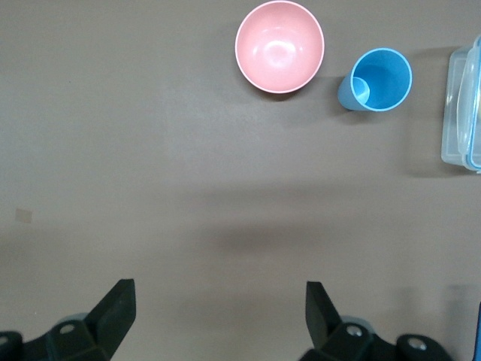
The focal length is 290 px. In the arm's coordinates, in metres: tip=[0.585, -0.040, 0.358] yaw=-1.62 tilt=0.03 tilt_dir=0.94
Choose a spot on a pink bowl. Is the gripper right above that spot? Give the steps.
Pink bowl: at (279, 40)
Where the gripper would land: (240, 195)
Error right in the picture ≈ 0.069 m
Error up in the picture ≈ 0.258 m
Picture right, in the arm's axes = (cos(yaw), sin(yaw)) = (cos(-1.62), sin(-1.62)) = (-0.049, -0.999)
Picture up, in the arm's axes = (-sin(yaw), cos(yaw)) = (0.999, -0.049)
Move = error right × picture right + error up × picture up = 0.069 × (-0.049, -0.999) + 0.258 × (0.999, -0.049) = (0.254, -0.082) m
New position = tip + move = (0.585, -0.040) + (0.254, -0.082) = (0.839, -0.122) m
Distance to move = √(0.254² + (-0.082)²) = 0.267 m
Lined up (within 0.02 m)? 0.267 ≥ 0.02, so no
